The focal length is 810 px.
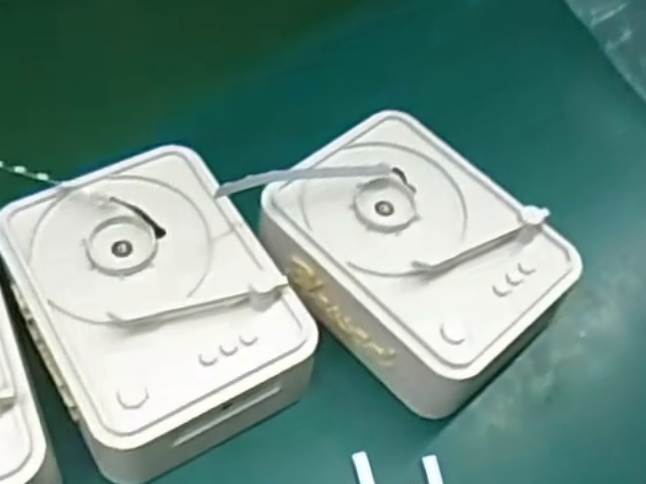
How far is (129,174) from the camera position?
1.187 feet

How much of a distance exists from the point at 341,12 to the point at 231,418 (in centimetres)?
35.6

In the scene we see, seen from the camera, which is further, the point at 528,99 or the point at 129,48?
the point at 129,48

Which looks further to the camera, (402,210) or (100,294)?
(402,210)

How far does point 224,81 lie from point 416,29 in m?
0.144

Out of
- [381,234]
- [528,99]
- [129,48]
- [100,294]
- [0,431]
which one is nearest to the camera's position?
[0,431]

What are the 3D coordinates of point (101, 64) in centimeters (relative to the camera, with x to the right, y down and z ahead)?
(-16.0, -12.9, 58.5)

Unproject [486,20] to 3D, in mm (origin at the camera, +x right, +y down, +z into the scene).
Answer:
(109, -147, 542)

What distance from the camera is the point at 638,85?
1.643 ft

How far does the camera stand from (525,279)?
1.169 feet

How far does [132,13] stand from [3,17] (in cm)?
9.0

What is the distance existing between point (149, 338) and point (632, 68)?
0.353 metres

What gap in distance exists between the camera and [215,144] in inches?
23.32

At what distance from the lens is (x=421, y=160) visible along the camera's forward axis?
384mm

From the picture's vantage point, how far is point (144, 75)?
0.594 metres

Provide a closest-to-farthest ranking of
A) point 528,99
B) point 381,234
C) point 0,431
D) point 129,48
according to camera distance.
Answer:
point 0,431
point 381,234
point 528,99
point 129,48

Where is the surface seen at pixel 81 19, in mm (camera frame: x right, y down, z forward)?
(-173, -160, 579)

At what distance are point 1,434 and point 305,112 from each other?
35.7 cm

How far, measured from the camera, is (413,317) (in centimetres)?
33.7

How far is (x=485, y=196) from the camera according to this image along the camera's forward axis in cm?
37.8

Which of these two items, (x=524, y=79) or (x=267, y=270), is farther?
(x=524, y=79)

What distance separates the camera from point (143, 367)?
31.0 cm

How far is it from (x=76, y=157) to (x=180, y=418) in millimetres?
327
